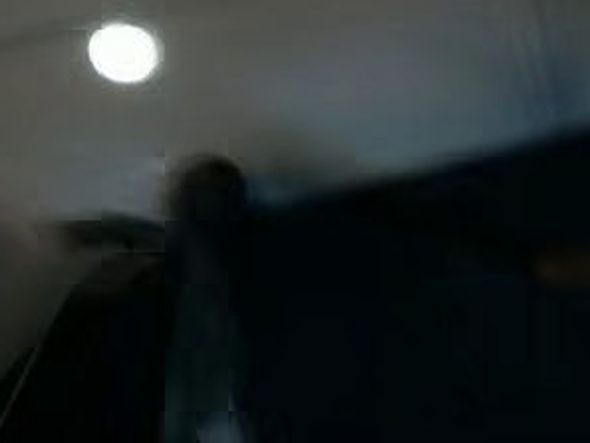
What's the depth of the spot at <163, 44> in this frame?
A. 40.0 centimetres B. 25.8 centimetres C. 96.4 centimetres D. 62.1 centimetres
D
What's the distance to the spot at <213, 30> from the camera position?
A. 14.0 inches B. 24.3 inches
B
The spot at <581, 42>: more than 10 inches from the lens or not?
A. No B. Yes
B
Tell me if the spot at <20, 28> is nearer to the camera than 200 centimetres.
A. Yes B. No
A
